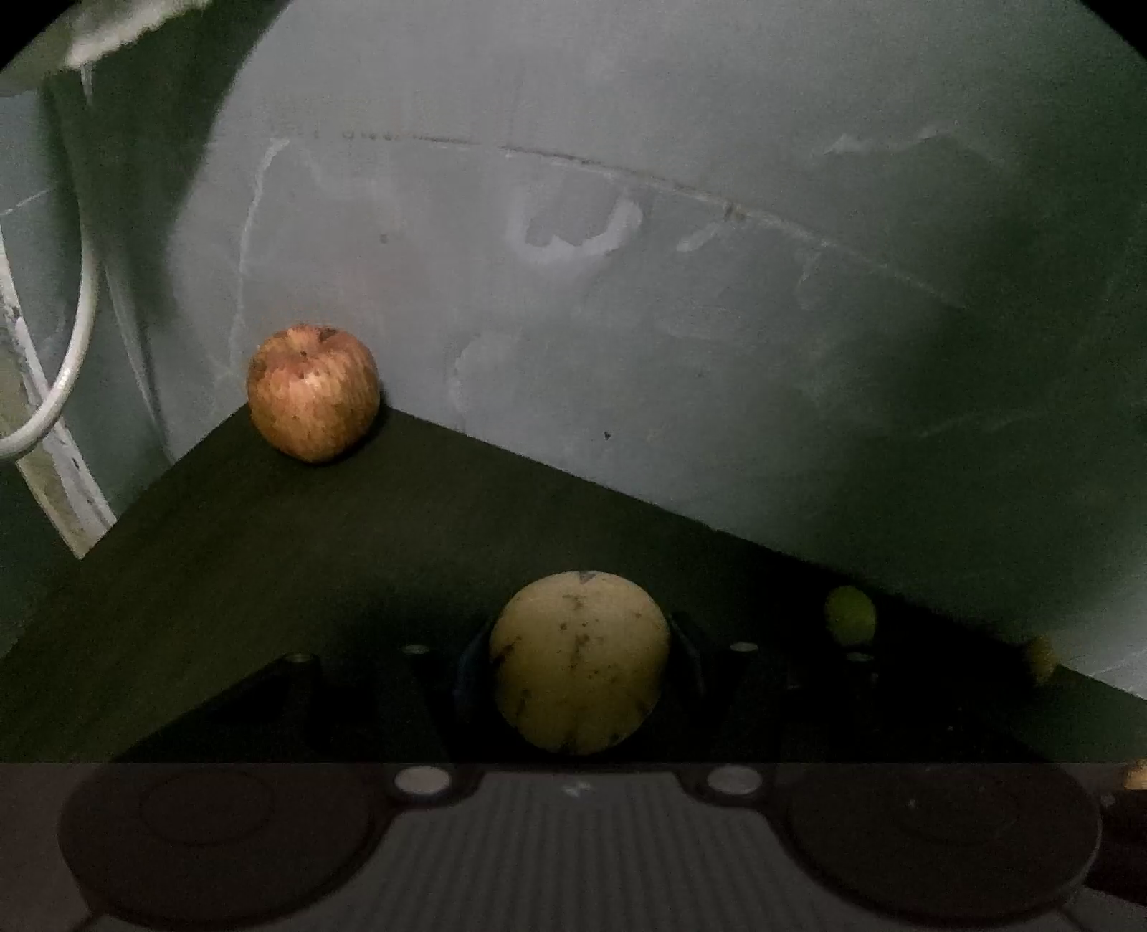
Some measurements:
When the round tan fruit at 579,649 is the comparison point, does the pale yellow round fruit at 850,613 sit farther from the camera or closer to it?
farther
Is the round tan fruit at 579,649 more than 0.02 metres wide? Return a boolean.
true
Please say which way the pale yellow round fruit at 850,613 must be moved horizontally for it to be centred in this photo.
left
